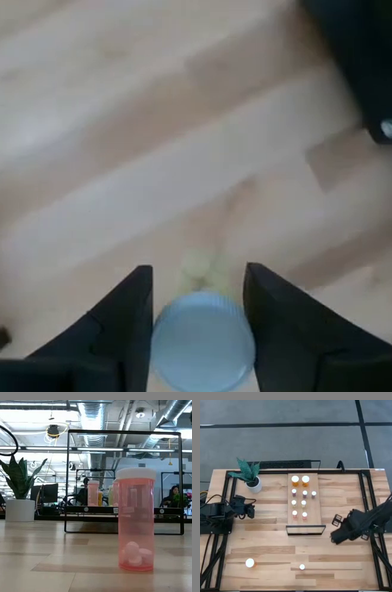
1. Looking at this frame, how far are the fingertips from the white cap at (202,346)? Reply in plain English.
0.9 inches away.
